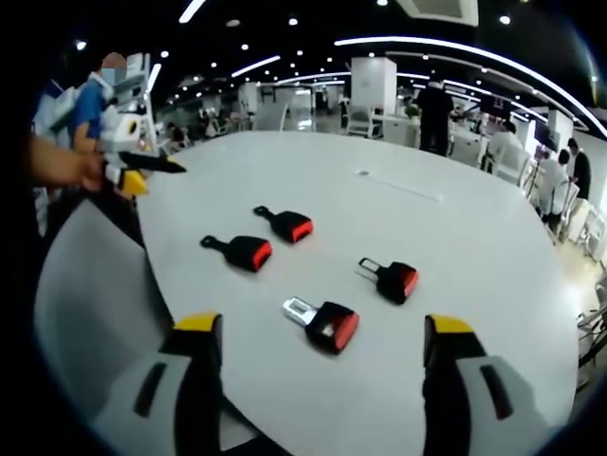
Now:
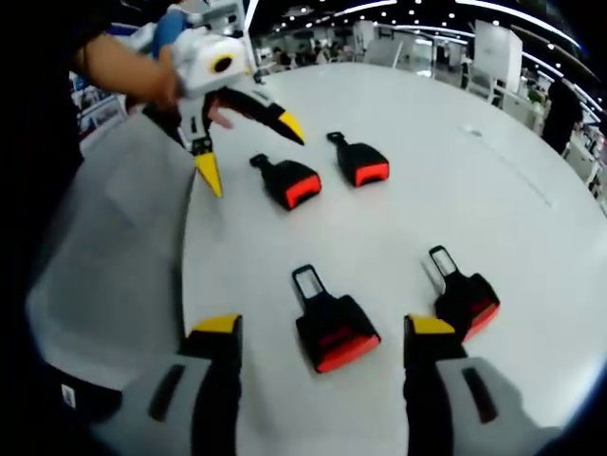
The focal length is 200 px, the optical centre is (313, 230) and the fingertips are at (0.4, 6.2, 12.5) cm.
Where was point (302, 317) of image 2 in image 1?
[307, 325]
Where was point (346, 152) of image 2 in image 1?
[277, 220]
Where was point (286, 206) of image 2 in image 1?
[253, 269]
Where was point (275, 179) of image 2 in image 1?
[235, 252]
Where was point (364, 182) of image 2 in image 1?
[299, 238]
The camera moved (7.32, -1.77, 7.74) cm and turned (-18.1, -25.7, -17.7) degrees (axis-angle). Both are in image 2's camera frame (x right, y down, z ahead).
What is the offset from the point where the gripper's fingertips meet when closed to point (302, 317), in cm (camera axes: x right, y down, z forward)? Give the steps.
Match in image 1: (307, 325)
Lens distortion: small
With the camera's turn undone = (307, 325) rotated by (18.1, 25.7, 17.7) degrees = (378, 267)
Disparity in x = 378 − 302 = 76 px
Pixels from centre = 378 − 313 = 65 px
Depth = (focal length × move right − pixels from centre × move ahead) ÷ disparity = (200 × 7.32 − 65 × 7.74) ÷ 76 = (1464 − 503.1) ÷ 76 = 960.9 ÷ 76 = 12.6 cm
Right of the camera ≈ -0.8 cm
Down from the camera ≈ 5.9 cm
From the fingertips = (right, down, depth) − fingertips = (-0.8, 5.9, 12.6) − (0.4, 6.2, 12.5) = (-1.2, -0.3, 0.1) cm
Between the fingers? yes
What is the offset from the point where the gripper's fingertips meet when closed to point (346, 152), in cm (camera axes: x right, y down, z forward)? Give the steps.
Match in image 1: (277, 220)
Lens distortion: too large to triangulate
Depth ≈ 23.9 cm
Right of the camera ≈ 4.2 cm
Down from the camera ≈ -9.9 cm
From the fingertips = (right, down, depth) − fingertips = (4.2, -9.9, 23.9) − (0.4, 6.2, 12.5) = (3.8, -16.1, 11.4) cm
Between the fingers? no
